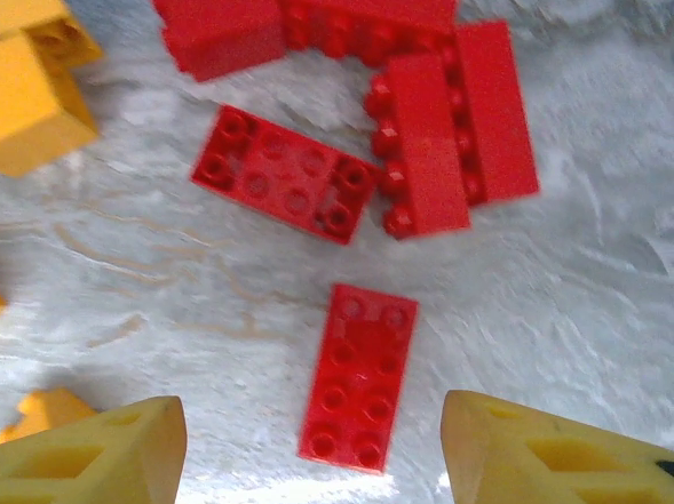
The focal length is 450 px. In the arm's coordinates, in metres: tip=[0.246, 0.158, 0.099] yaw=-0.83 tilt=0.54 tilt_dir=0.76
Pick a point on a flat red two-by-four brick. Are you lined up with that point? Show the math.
Flat red two-by-four brick: at (356, 375)
Spot straight below the gripper: (314, 364)
Offset right in the image ≈ 0.014 m
Offset up in the image ≈ -0.004 m
Image right, in the arm's axes = (cos(yaw), sin(yaw)) = (cos(-0.83), sin(-0.83)) = (0.675, -0.738)
Image up, in the arm's axes = (-sin(yaw), cos(yaw)) = (0.738, 0.675)
Move = offset right · image right + offset up · image up = 0.014 · (0.675, -0.738) + (-0.004) · (0.738, 0.675) = (0.006, -0.013) m
Goal = tip + move = (0.246, 0.158) + (0.006, -0.013) = (0.252, 0.145) m
Length of the move = √(0.006² + (-0.013)²) = 0.014 m
Lined up (within 0.02 m)? 0.014 < 0.02, so yes
